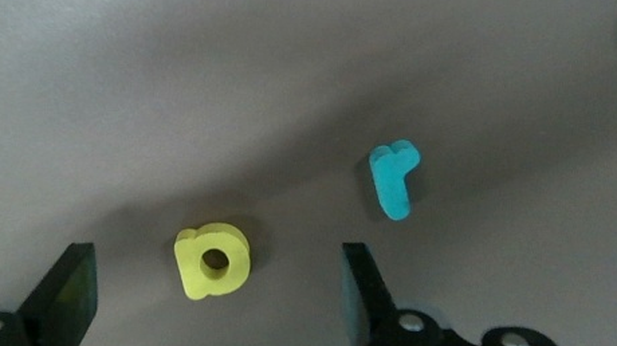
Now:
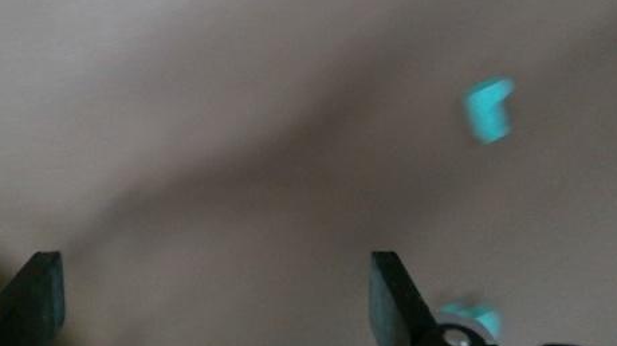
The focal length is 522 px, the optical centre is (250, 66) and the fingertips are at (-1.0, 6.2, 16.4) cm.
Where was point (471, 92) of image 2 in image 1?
[378, 155]
